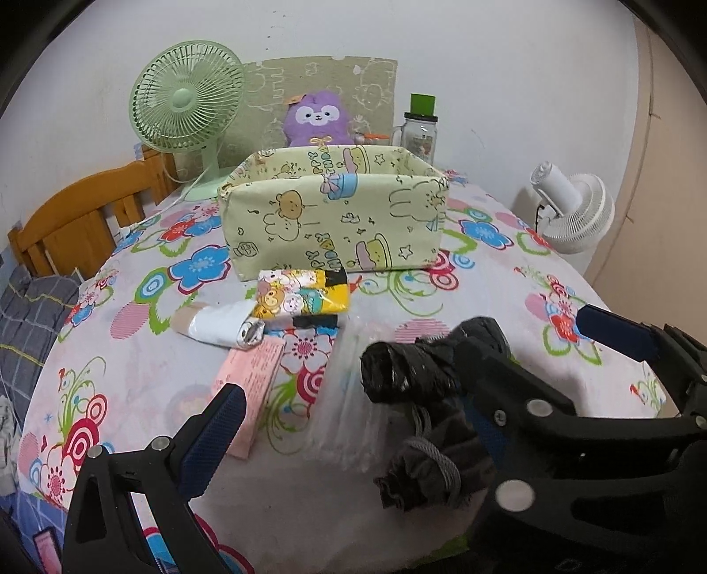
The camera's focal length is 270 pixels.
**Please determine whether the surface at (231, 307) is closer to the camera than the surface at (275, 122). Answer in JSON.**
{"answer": true}

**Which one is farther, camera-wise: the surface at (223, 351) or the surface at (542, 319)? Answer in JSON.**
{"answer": "surface at (542, 319)"}

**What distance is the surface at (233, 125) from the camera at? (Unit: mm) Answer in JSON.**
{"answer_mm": 494}

